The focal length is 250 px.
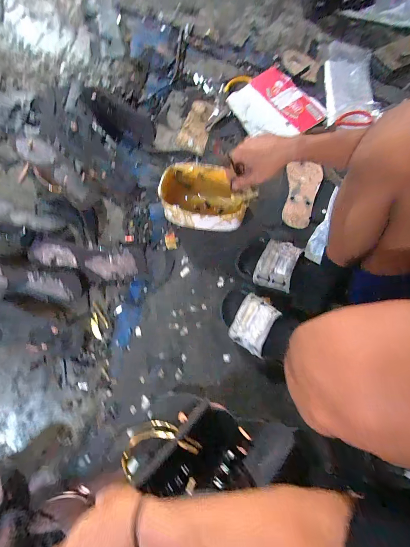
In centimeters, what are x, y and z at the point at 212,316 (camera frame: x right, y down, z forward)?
(1.7, 9.9, 57.4)

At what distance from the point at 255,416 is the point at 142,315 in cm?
32.5

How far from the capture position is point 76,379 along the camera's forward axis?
55.5 cm

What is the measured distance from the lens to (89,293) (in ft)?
1.93

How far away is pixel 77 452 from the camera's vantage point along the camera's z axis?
1.689 feet

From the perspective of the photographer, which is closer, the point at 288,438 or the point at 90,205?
the point at 288,438

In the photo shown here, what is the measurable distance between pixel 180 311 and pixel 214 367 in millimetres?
147

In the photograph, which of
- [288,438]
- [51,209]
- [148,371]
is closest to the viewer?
[288,438]

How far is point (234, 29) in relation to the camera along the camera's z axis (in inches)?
30.27

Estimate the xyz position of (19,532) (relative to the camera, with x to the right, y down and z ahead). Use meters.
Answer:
(-0.325, 0.453, 0.434)

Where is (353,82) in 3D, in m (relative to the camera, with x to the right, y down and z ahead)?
(0.418, -0.539, 0.698)

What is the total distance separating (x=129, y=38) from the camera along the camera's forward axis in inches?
29.50

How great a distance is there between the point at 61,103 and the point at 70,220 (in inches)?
14.86

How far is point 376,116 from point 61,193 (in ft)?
2.75

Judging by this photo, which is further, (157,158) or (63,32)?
(63,32)

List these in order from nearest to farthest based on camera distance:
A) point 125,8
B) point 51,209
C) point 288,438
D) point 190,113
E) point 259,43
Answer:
point 288,438 < point 51,209 < point 190,113 < point 259,43 < point 125,8

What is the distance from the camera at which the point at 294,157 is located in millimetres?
408

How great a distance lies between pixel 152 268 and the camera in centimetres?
59.5

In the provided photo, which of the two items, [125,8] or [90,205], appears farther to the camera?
[125,8]

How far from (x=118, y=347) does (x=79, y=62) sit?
0.82 m

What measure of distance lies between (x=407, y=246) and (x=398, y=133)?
0.12m

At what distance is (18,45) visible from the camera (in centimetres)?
71.6

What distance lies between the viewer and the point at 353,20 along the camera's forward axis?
807 millimetres
